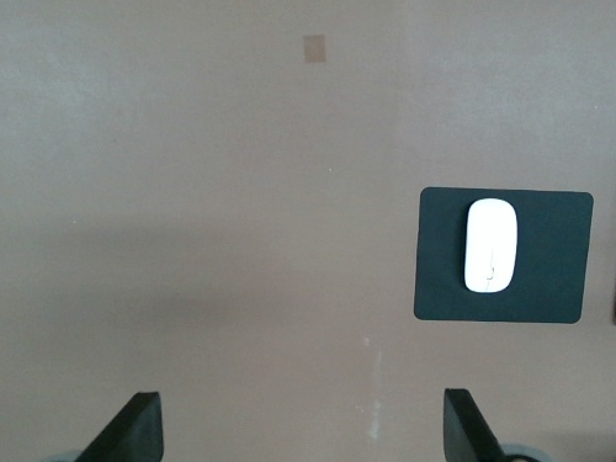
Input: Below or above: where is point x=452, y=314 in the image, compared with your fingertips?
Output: above
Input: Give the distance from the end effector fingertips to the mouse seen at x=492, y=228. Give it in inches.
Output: 17.1 inches
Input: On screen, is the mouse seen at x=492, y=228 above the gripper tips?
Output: yes
